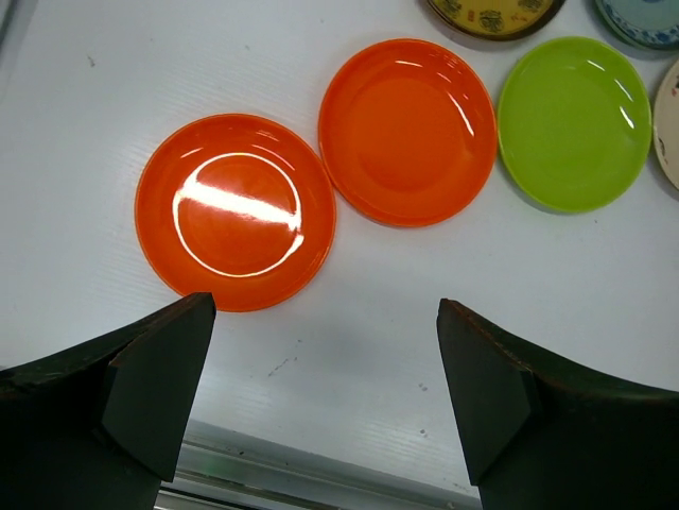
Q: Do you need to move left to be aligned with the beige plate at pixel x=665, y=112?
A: no
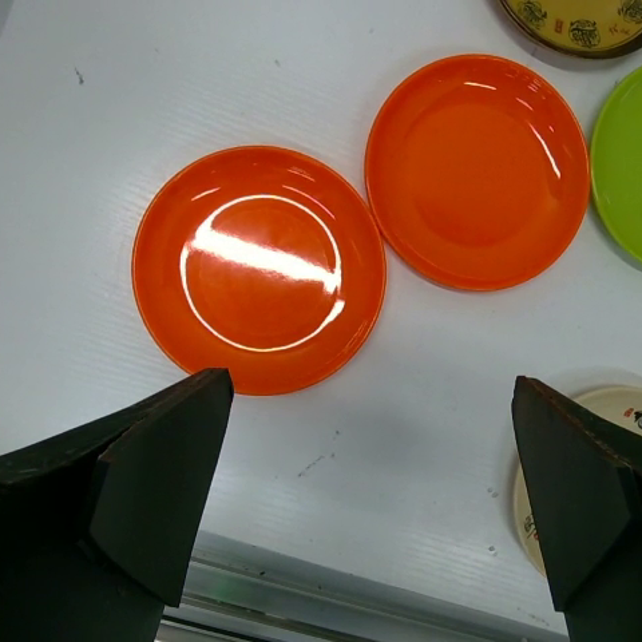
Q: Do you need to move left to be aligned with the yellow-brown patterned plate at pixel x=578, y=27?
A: no
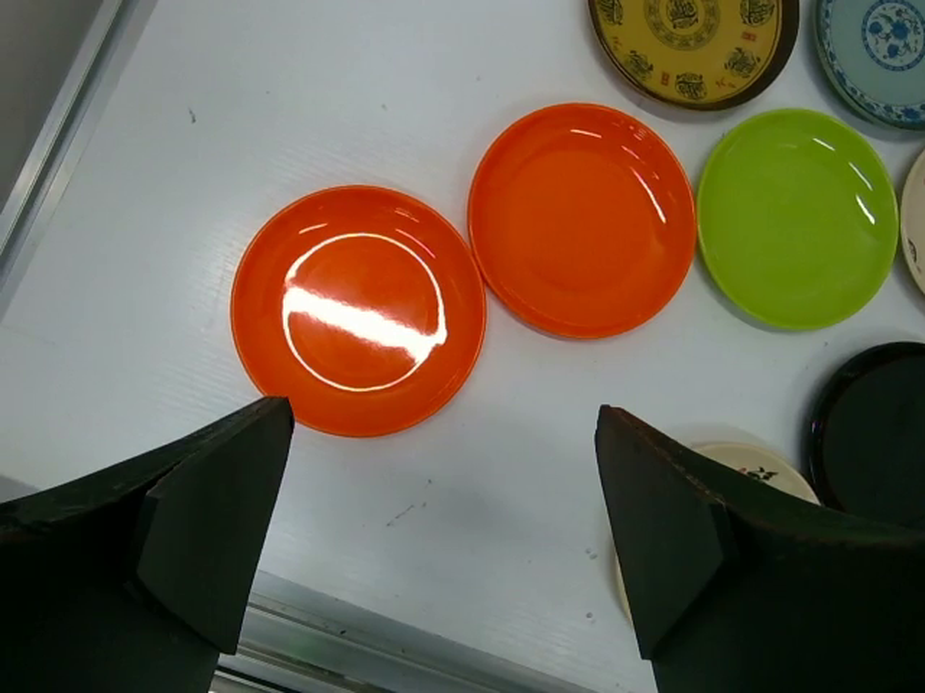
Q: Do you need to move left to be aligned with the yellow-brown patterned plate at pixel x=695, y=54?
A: no
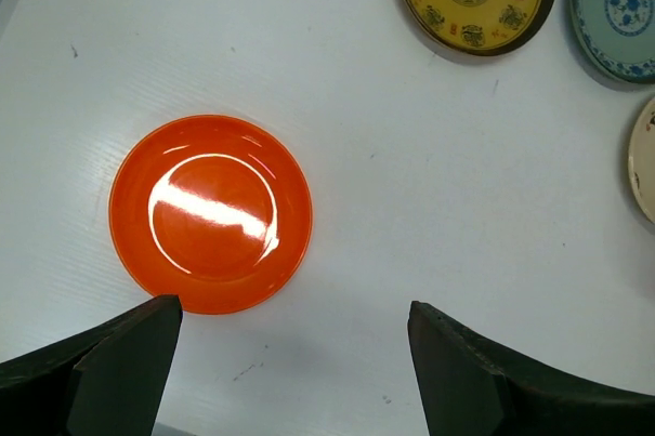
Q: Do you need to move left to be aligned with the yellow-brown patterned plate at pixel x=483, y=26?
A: no
